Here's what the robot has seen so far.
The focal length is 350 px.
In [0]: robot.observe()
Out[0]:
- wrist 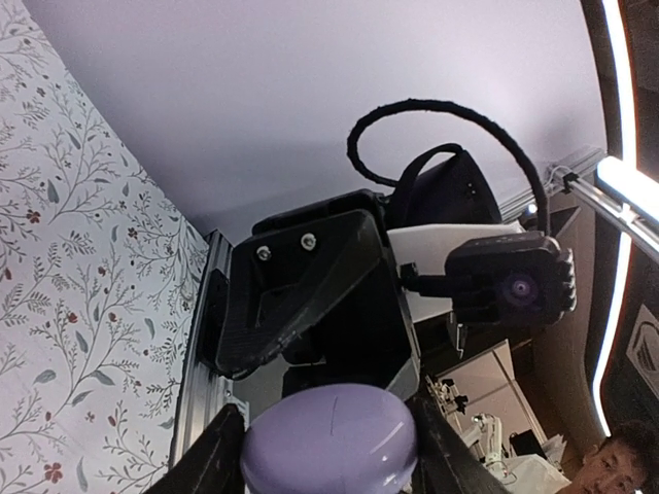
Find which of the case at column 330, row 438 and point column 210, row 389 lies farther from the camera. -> point column 210, row 389
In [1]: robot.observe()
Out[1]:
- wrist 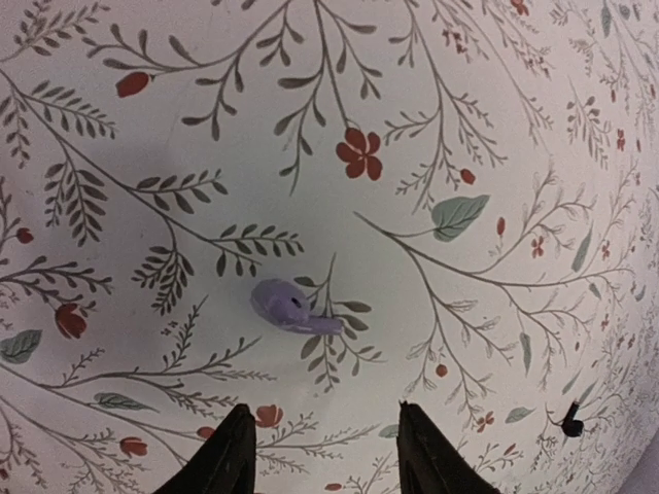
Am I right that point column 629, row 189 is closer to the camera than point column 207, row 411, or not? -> no
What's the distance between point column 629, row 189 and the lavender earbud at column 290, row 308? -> 25.5 centimetres
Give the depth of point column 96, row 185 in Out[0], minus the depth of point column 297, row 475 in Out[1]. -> 26.5 centimetres
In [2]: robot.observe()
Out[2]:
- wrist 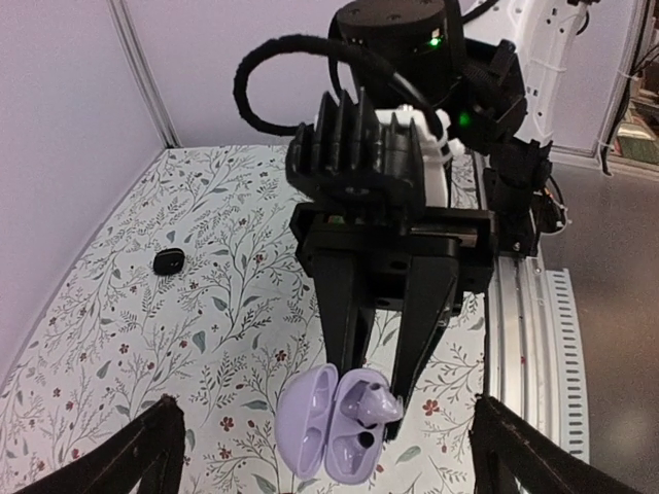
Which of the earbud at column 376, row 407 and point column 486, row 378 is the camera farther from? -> point column 486, row 378
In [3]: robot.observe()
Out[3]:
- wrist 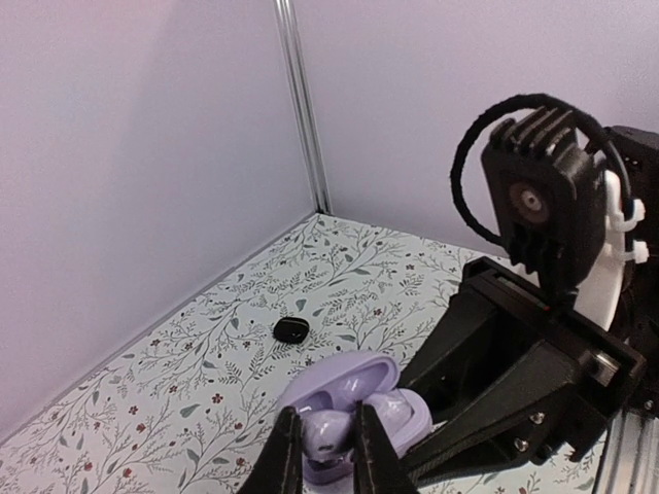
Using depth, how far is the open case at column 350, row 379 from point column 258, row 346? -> 44.6 centimetres
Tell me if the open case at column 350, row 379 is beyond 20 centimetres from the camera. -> no
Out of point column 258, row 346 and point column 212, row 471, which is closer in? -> point column 212, row 471
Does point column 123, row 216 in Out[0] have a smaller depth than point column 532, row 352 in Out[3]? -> no
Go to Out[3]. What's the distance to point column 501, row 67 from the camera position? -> 49.1 centimetres
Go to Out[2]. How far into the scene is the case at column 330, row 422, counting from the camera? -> 12.3 centimetres
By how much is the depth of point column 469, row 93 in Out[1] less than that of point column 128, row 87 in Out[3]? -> 36.0 centimetres
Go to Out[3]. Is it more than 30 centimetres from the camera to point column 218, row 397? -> yes
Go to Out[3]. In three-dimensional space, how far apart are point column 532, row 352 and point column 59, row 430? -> 63.9 centimetres
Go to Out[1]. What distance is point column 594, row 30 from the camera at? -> 15.7 centimetres
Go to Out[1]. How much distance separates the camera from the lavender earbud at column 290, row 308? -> 11.9 centimetres
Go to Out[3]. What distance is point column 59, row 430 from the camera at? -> 39.6 centimetres
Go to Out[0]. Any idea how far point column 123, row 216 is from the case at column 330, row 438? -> 46.2 centimetres
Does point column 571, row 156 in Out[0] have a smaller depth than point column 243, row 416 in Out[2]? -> no
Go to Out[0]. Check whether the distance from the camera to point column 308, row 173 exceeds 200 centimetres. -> no
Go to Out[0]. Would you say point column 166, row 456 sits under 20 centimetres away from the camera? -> no
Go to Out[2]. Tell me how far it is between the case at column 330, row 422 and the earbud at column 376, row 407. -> 1.9 centimetres
